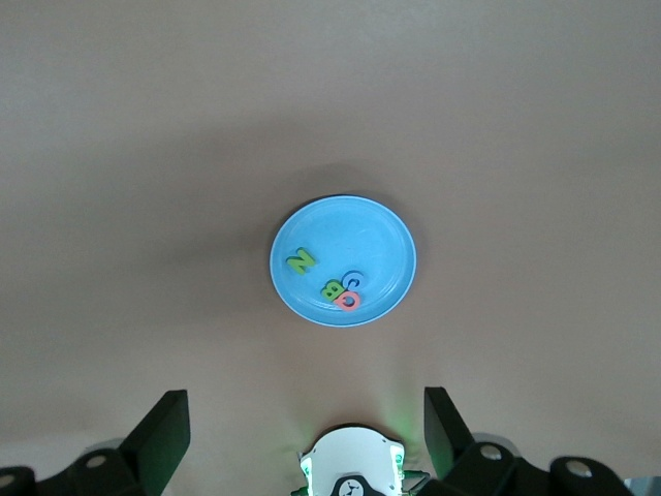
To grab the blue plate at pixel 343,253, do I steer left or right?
right
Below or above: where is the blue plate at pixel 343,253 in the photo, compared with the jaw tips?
above
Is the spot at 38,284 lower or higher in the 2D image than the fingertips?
higher
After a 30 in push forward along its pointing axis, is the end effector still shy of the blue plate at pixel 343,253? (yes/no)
no
